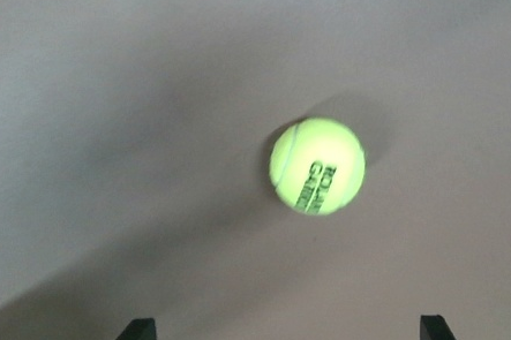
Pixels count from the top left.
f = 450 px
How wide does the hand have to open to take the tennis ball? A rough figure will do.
~3 in
